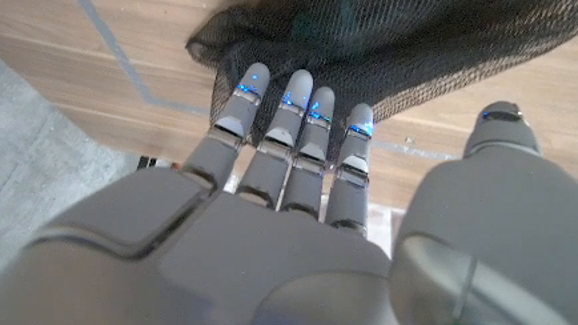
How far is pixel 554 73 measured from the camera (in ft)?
0.883

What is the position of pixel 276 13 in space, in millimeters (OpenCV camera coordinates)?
(-10, -124, 262)

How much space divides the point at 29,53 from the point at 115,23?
198 millimetres

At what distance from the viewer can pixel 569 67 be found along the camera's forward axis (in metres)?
0.259

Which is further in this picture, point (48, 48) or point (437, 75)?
point (48, 48)

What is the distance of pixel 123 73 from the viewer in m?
0.443

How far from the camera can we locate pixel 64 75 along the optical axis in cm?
48.4

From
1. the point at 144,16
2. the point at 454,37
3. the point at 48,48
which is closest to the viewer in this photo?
the point at 454,37

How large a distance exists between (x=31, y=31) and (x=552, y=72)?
615 millimetres

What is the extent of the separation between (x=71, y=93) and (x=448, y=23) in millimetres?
587

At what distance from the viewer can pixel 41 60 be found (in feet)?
1.521

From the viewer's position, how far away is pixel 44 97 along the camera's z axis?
1.870 feet

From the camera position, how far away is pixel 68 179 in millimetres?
669

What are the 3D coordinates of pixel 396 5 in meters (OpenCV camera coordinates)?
(0.082, -0.110, 0.213)

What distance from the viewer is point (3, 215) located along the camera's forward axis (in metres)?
0.552

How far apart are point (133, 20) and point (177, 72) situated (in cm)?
8.0

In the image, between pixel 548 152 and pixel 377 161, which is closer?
pixel 548 152

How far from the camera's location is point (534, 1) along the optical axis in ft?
0.642

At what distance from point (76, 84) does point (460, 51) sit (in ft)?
1.816

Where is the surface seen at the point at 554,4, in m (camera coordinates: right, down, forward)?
(0.195, -0.107, 0.193)

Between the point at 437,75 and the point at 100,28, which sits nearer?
the point at 437,75

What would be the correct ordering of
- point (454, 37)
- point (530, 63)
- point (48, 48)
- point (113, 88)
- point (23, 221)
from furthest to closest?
point (23, 221)
point (113, 88)
point (48, 48)
point (530, 63)
point (454, 37)

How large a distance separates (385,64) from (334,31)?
1.94 inches
